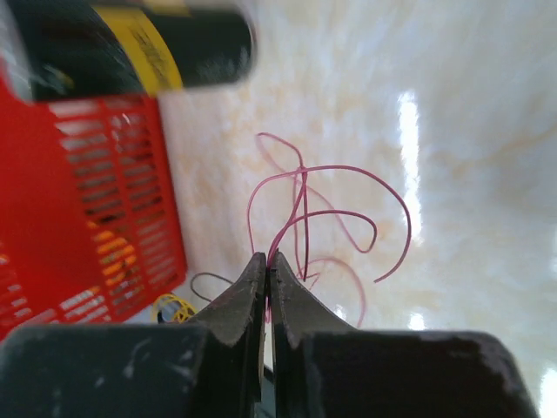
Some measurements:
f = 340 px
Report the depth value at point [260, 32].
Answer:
The depth is 24.1cm.
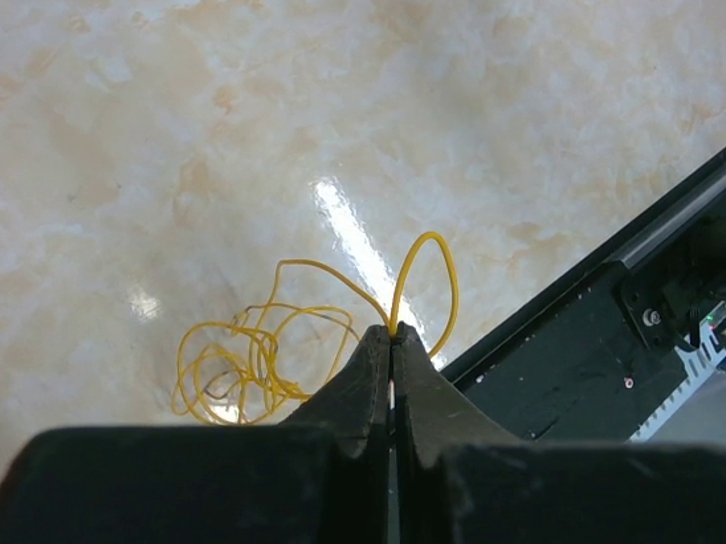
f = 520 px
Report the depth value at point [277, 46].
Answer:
The depth is 30.5cm.
